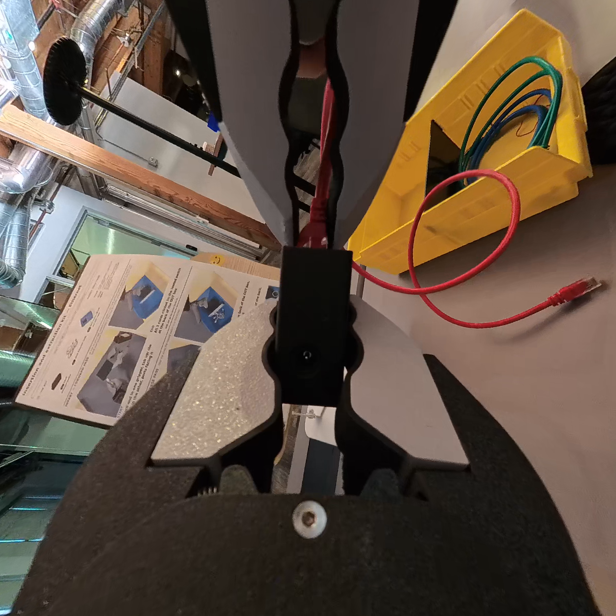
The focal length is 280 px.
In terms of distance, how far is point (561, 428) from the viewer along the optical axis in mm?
248

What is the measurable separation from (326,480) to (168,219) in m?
4.97

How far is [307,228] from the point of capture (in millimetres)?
128

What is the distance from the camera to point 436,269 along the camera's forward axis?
1.465 feet

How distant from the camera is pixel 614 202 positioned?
27.4 cm

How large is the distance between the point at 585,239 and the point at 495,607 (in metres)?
0.37

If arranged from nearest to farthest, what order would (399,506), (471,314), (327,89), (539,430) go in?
1. (399,506)
2. (327,89)
3. (539,430)
4. (471,314)

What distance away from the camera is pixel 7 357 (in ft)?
12.83

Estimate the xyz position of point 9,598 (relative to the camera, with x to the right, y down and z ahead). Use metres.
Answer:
(-3.768, 3.682, 3.499)

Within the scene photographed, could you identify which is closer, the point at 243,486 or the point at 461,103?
the point at 243,486

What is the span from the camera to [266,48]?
0.319 ft

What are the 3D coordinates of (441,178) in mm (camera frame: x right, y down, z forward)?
(198, -190, 427)

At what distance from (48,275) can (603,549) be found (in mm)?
4452

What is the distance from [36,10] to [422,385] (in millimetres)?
4866

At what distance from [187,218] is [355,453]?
5166 millimetres

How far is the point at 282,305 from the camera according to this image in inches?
3.72

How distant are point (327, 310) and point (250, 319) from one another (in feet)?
0.11

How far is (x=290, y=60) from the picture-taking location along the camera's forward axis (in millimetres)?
101

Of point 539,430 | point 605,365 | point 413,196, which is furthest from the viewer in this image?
point 413,196

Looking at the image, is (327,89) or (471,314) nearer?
(327,89)

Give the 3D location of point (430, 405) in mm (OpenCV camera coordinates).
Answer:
(32, 26, 74)

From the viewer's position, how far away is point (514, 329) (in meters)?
0.31
